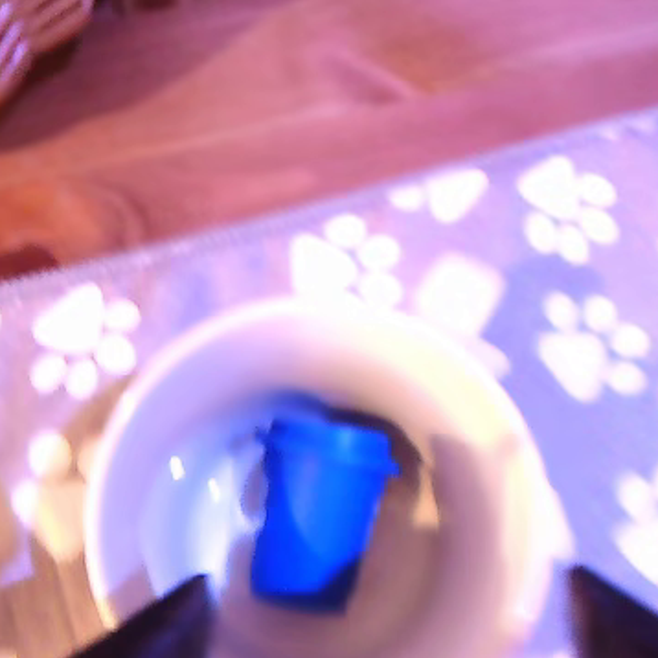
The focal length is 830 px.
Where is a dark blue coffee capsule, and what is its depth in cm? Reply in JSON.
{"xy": [317, 510], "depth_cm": 19.3}
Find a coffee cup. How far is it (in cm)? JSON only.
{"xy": [487, 532], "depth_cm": 16.2}
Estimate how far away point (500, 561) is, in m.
0.153
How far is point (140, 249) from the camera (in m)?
0.236
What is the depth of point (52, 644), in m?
0.210
